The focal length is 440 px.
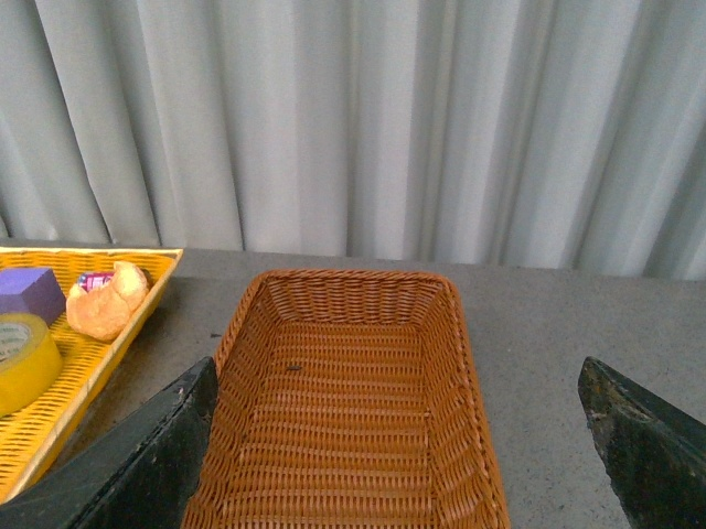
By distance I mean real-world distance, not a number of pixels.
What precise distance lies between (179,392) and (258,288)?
43.5 cm

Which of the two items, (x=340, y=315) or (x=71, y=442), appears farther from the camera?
(x=340, y=315)

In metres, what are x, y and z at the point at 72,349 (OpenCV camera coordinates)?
(-0.326, 0.093, 0.504)

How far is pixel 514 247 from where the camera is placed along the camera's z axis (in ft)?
2.337

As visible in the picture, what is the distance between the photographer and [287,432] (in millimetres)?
398

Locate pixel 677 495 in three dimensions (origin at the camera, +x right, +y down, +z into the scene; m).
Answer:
(0.054, 0.038, 0.073)

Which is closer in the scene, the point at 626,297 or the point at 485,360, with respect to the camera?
the point at 485,360

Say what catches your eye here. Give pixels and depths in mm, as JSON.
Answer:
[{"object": "brown basket", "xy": [332, 279], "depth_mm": 530}]

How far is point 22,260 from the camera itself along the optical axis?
1.949 ft

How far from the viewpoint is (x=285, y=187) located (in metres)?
0.657

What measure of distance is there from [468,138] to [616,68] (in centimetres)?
19.0

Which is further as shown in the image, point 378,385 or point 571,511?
point 378,385

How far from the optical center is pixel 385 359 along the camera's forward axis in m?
0.483

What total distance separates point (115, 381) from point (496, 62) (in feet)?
1.920

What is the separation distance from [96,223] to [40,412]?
37.7cm

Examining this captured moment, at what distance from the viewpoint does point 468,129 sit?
61.2 cm

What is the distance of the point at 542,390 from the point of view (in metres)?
0.460

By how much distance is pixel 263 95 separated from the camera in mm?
592
